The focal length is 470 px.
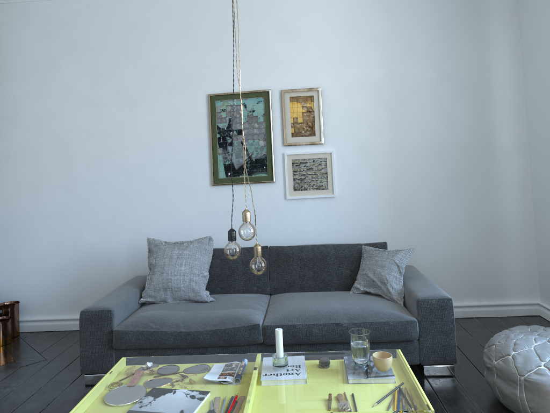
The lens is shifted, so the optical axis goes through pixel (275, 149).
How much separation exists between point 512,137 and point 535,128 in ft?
0.66

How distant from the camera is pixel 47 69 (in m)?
4.32

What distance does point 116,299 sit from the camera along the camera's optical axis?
3.24 metres

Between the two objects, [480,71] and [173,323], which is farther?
[480,71]

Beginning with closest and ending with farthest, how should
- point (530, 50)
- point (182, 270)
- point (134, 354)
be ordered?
1. point (134, 354)
2. point (182, 270)
3. point (530, 50)

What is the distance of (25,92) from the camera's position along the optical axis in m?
4.32

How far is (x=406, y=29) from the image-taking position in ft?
13.6

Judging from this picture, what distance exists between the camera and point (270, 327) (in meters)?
2.94

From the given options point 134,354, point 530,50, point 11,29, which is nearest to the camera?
point 134,354

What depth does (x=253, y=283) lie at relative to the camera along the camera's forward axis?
3.69 metres

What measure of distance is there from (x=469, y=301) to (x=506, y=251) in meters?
0.53

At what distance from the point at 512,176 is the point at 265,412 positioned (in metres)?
8.55

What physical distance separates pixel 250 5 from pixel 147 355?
2.94 meters

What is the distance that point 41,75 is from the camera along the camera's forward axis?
432 cm

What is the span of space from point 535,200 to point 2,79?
15.8ft

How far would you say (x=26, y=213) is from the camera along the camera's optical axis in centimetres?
427

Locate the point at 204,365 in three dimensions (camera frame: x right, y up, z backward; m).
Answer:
(-1.67, -5.07, -11.15)

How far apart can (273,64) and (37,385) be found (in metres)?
2.97

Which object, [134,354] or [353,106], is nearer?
[134,354]

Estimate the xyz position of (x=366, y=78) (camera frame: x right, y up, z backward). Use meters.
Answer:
(0.80, 0.63, -4.16)

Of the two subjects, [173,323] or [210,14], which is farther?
[210,14]

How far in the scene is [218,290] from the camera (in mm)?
3693

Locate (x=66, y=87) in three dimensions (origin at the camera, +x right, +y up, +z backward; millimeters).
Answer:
(-1893, 564, -4302)
